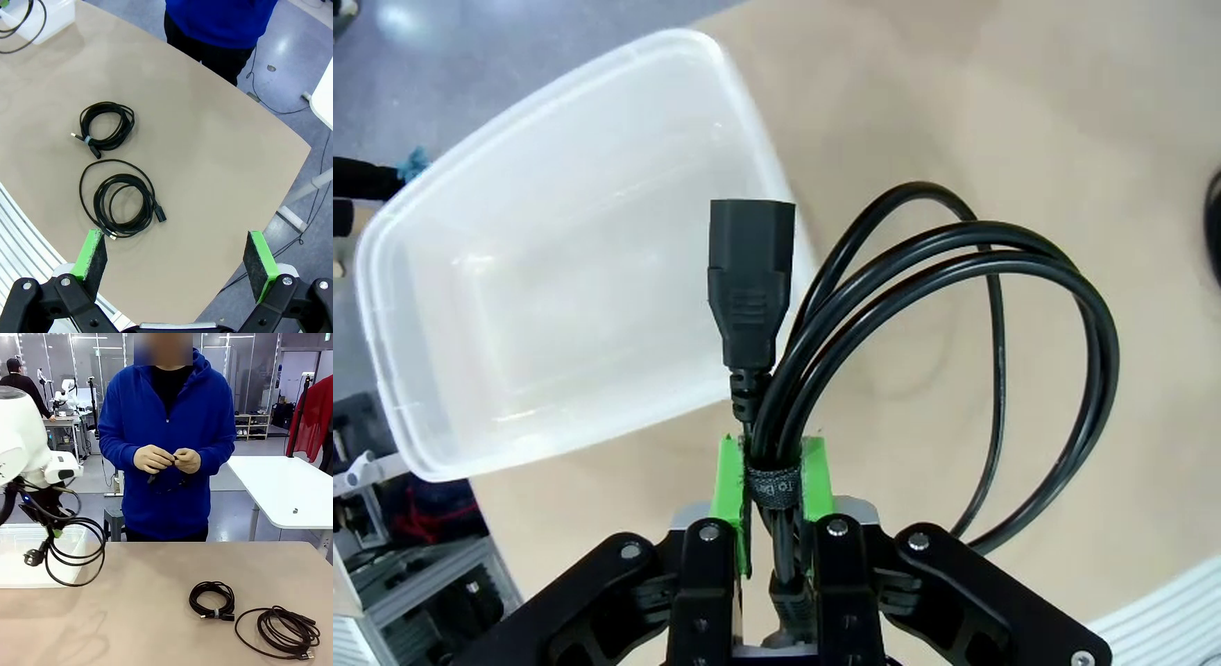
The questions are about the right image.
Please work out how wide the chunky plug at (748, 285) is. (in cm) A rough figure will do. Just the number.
2
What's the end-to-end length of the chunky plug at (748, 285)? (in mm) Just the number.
63
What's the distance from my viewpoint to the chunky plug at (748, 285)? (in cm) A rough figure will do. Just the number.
13
